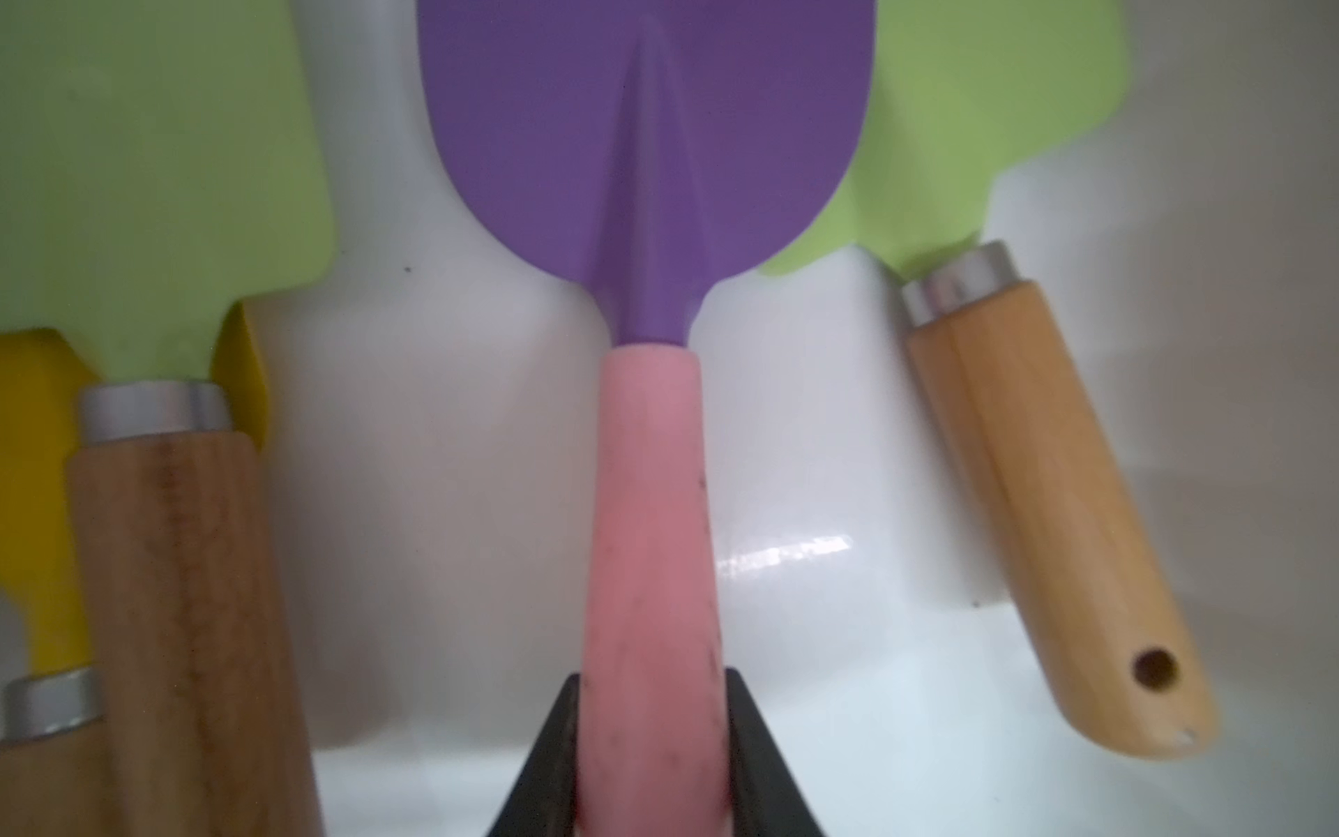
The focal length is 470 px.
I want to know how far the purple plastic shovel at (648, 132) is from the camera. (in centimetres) roughly 7.8 centimetres
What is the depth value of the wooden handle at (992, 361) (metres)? roughly 0.080 metres
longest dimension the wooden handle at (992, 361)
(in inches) roughly 3.1 inches
